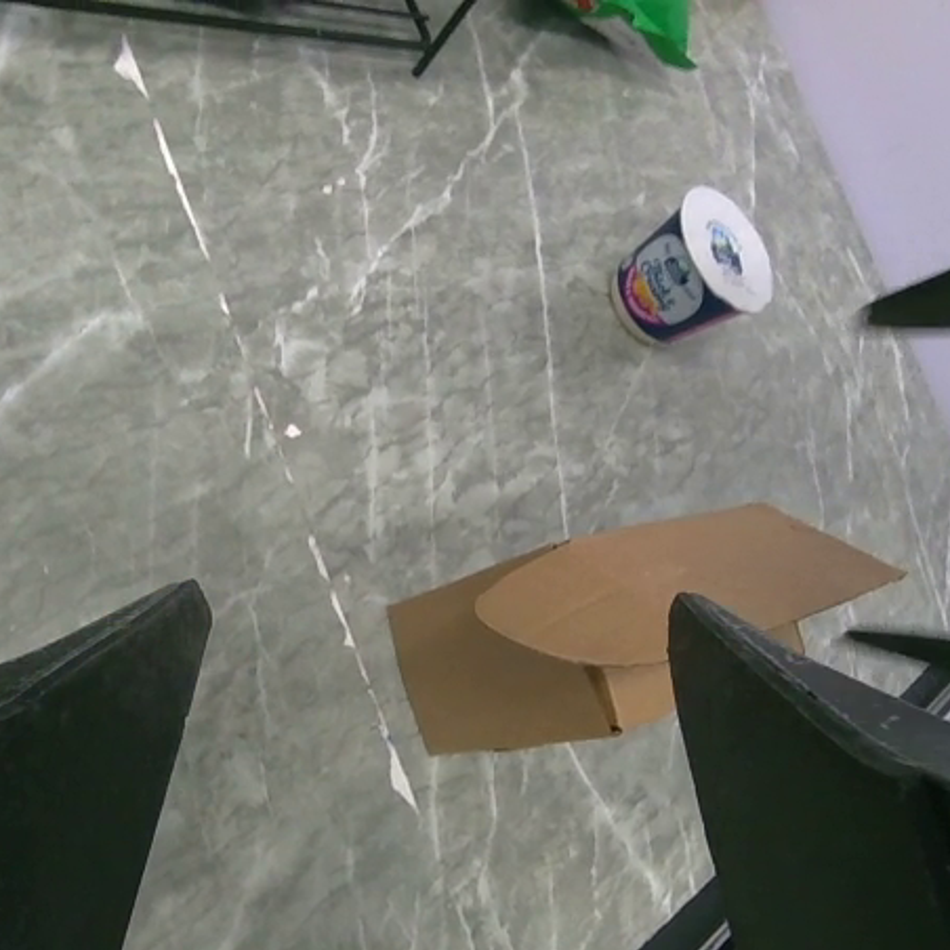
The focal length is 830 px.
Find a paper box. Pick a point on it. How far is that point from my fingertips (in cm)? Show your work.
Where the fingertips would meet: at (433, 607), depth ≈ 14.9 cm
Paper box: at (541, 646), depth ≈ 21.2 cm
Forward = object depth - fingertip depth = 21.2 - 14.9 = 6.3 cm
Right of the fingertips ≈ 2.5 cm
Down from the fingertips ≈ 1.7 cm
Straight-line distance = √(forward² + right² + down²) = √(6.3² + 2.5² + 1.7²) = 7.0 cm
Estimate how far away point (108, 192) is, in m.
0.308
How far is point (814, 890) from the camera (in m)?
0.085
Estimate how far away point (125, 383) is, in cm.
29.1
